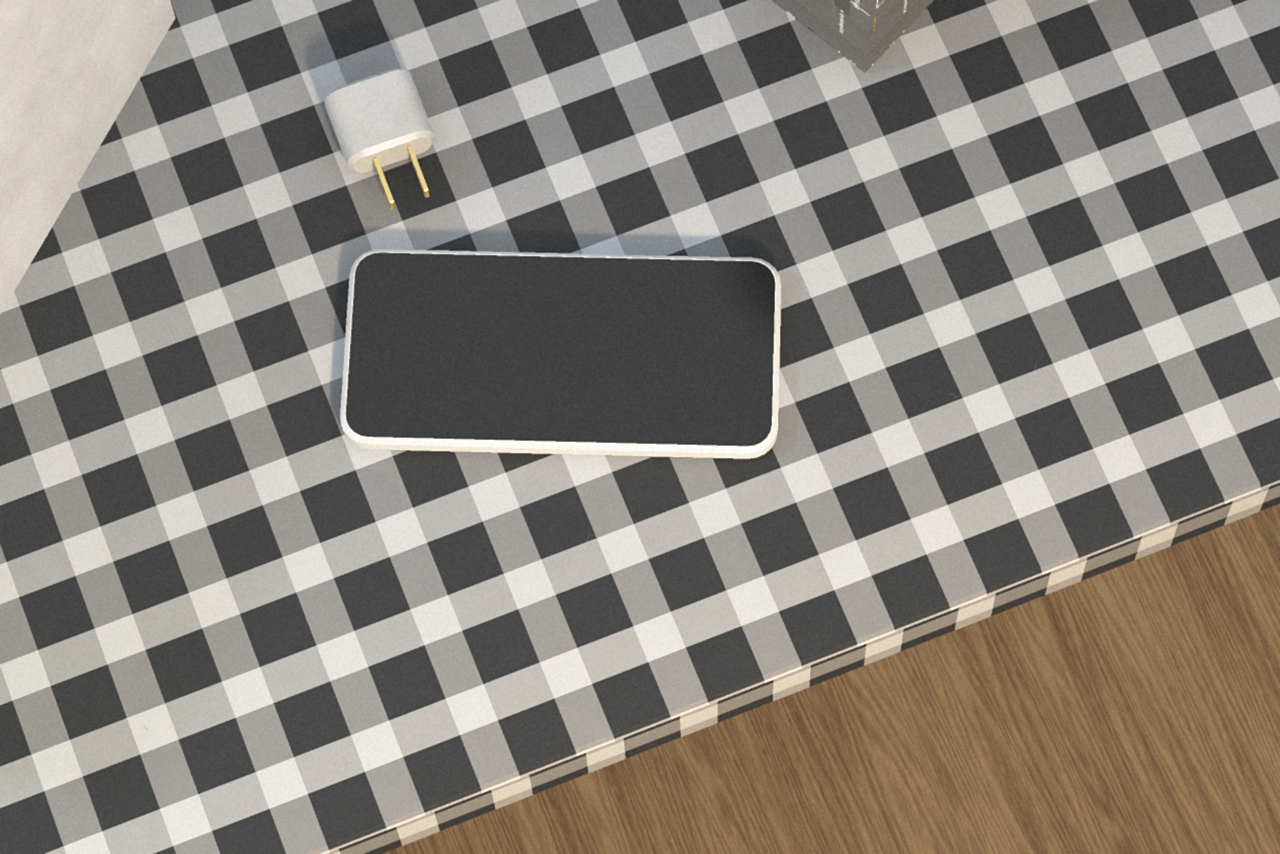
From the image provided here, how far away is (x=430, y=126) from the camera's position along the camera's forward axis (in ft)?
4.33

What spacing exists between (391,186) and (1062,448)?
9.92 inches

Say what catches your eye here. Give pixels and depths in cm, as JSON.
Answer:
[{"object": "phone", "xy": [562, 353], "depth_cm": 129.1}]

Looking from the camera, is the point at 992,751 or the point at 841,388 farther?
the point at 992,751

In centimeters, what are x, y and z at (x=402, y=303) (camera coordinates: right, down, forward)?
(-8.2, -4.3, 129.9)

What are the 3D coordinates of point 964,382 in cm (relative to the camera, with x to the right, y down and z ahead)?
(11.1, -1.5, 129.3)

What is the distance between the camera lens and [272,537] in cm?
127.9

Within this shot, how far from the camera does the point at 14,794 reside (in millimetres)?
1250

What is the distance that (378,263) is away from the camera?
4.281ft

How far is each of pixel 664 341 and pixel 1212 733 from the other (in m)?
0.85

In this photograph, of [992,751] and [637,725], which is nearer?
[637,725]

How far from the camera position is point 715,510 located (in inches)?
50.35

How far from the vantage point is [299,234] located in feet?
4.33

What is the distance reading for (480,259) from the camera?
4.280ft

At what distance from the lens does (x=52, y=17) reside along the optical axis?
1239 mm

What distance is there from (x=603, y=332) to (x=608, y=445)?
0.04 meters

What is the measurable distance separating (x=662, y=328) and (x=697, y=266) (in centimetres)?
2.6

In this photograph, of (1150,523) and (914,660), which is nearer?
(1150,523)
